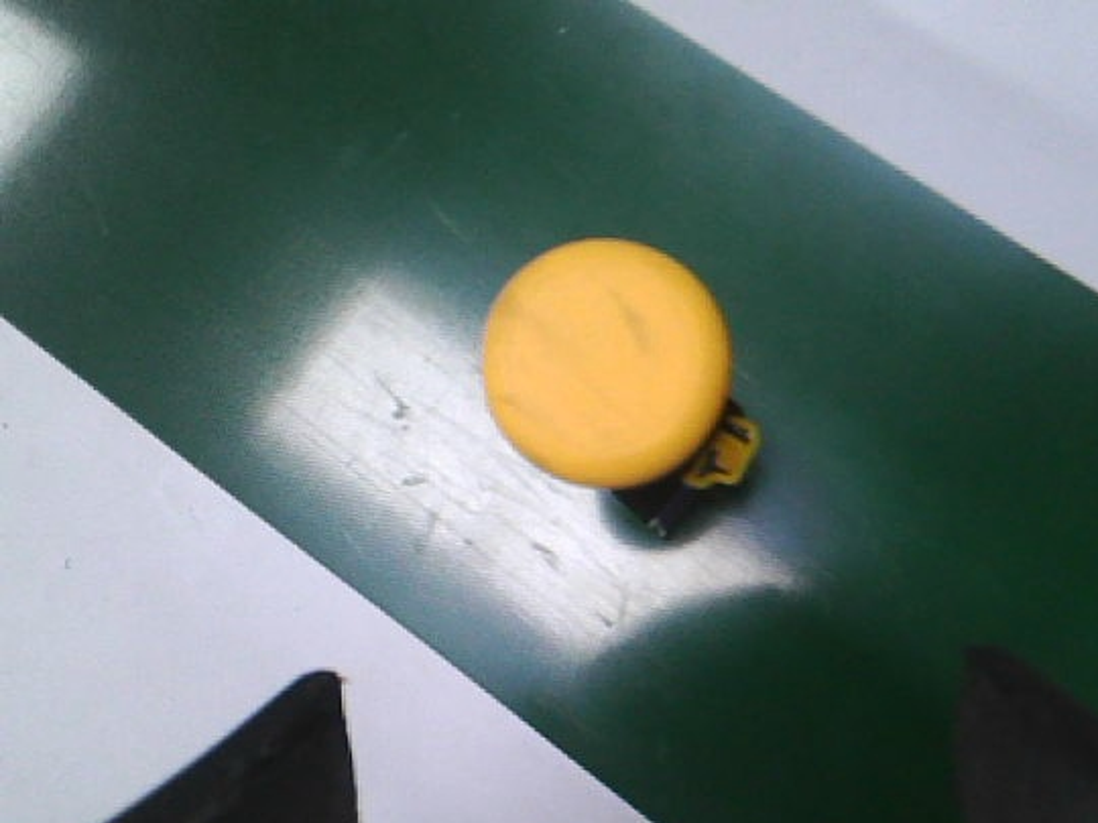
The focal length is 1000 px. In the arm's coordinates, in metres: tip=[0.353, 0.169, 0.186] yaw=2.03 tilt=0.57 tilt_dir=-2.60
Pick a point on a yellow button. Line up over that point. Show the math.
Yellow button: at (606, 354)
Spot straight below the gripper: (693, 710)
Offset right in the image ≈ -0.004 m
Offset up in the image ≈ 0.038 m
Image right, in the arm's axes = (cos(yaw), sin(yaw)) = (cos(2.03), sin(2.03)) = (-0.443, 0.896)
Image up, in the arm's axes = (-sin(yaw), cos(yaw)) = (-0.896, -0.443)
Move = offset right × image right + offset up × image up = -0.004 × (-0.443, 0.896) + 0.038 × (-0.896, -0.443) = (-0.032, -0.020) m
Target = tip + move = (0.353, 0.169) + (-0.032, -0.020) = (0.321, 0.149) m
Distance to move = √((-0.032)² + (-0.020)²) = 0.038 m
Lined up before the move (within 0.02 m)? 0.038 ≥ 0.02, so no
